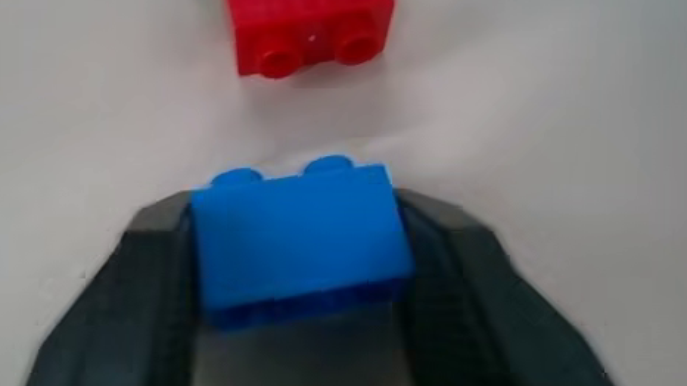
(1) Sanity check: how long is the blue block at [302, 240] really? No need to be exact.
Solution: It's 3 cm long.
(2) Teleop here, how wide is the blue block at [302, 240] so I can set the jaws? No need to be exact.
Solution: Around 2 cm across.
